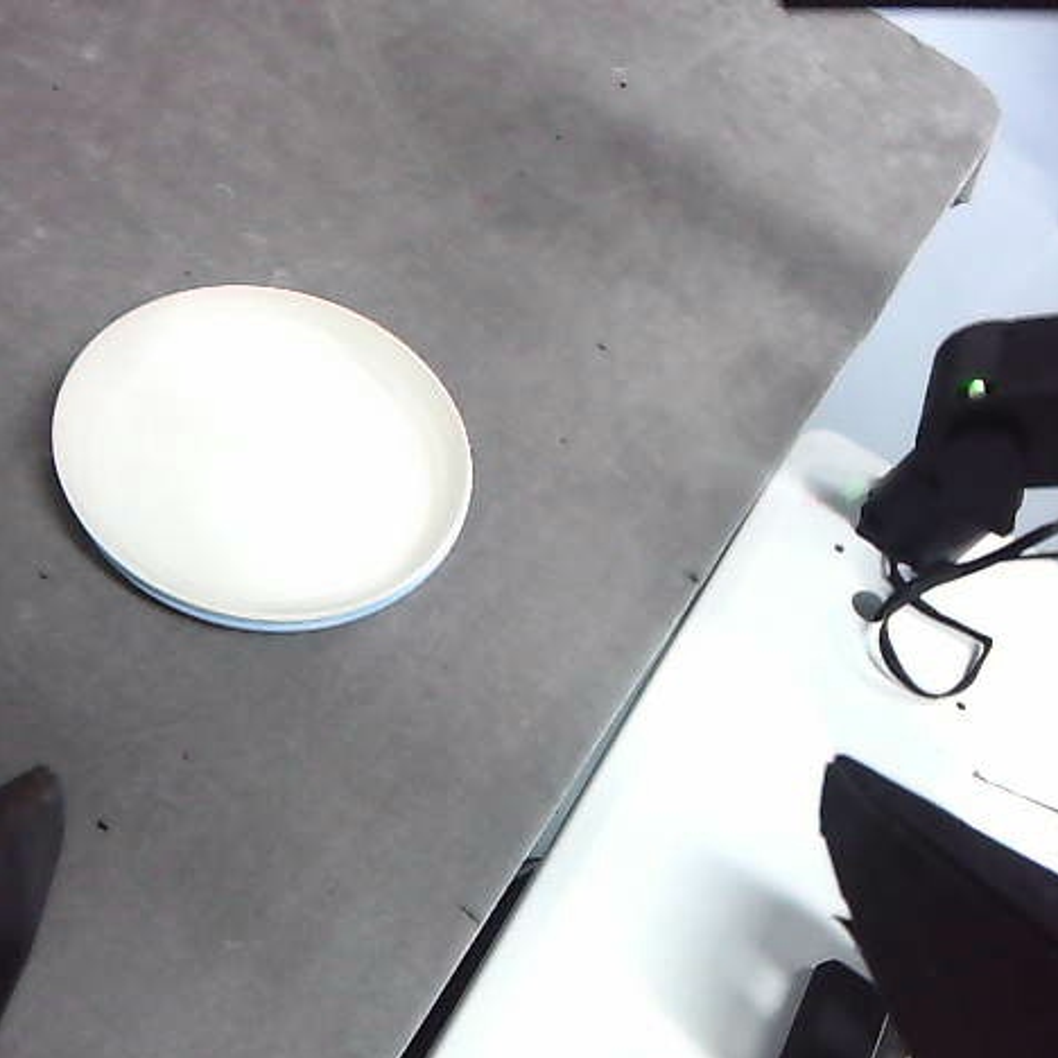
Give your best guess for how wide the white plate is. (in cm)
20.4
